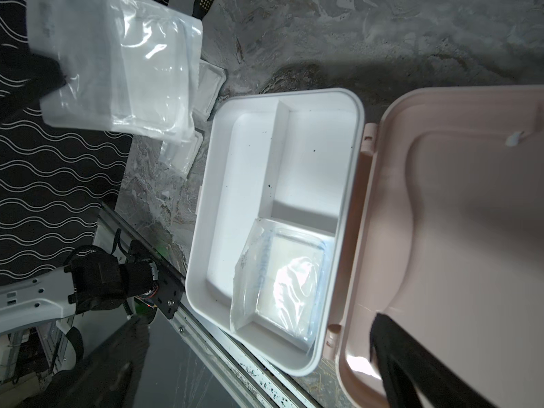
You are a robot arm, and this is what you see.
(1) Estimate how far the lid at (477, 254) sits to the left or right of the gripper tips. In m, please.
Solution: Close to 0.150m right.
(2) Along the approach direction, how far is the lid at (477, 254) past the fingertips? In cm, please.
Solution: Around 6.6cm forward.
